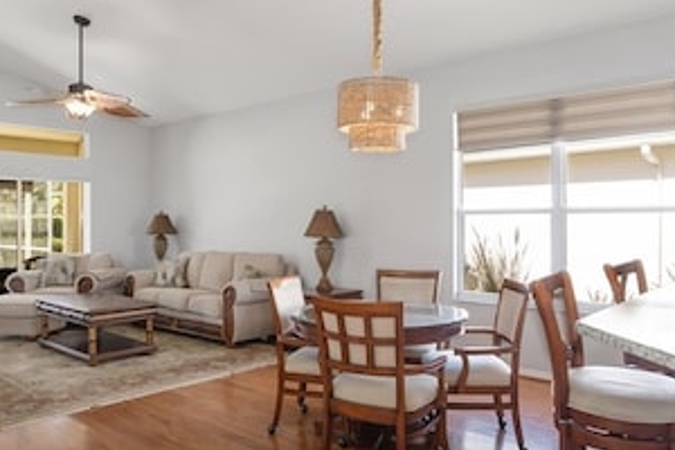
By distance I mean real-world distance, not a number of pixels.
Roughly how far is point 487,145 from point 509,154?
207mm

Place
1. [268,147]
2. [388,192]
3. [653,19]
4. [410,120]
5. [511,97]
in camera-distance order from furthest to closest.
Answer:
[268,147] → [388,192] → [511,97] → [653,19] → [410,120]

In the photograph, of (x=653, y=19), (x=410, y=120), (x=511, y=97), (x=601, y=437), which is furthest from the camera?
(x=511, y=97)

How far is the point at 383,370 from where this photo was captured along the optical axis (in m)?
2.63

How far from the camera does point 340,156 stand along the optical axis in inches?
232

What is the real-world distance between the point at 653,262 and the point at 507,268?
1120mm

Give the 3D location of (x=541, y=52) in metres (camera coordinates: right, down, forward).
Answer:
(1.67, -1.41, 4.50)

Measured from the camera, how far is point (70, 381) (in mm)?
4377

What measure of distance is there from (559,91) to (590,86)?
24cm

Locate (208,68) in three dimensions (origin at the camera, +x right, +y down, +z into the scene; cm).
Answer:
(-141, -172, 607)

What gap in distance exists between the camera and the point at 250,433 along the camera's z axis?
11.1ft

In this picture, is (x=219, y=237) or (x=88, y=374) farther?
(x=219, y=237)

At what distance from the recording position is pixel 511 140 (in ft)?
15.4

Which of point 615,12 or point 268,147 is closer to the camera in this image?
point 615,12

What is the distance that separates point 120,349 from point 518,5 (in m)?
4.54

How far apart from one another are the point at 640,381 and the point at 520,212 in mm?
2938

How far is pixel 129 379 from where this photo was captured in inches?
176

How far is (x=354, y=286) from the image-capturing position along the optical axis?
19.2 feet

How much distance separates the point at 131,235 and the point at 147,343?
10.1 feet

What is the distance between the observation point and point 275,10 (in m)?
4.65

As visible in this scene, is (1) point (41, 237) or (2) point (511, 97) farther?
(1) point (41, 237)

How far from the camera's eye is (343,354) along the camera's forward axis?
2.74 meters

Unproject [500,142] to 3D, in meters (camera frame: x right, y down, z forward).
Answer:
(1.41, -0.71, 4.76)
